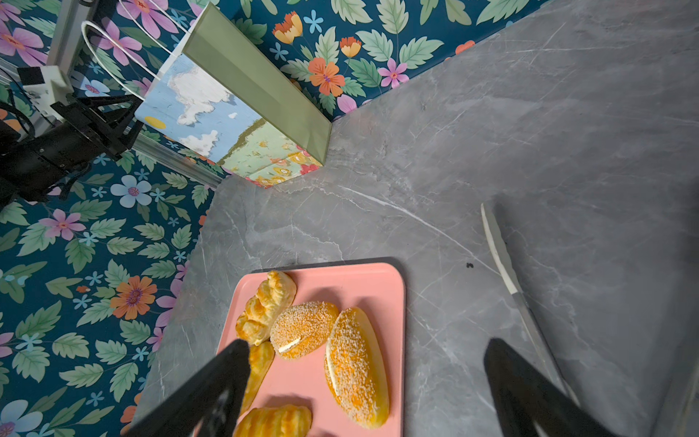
Is the slim white-tipped utensil at (502, 256) on the left or right of the gripper as seen in the photo?
Answer: right
i need the depth for the slim white-tipped utensil at (502, 256)
Give it in meters. Leave out the unit.
Answer: 0.237
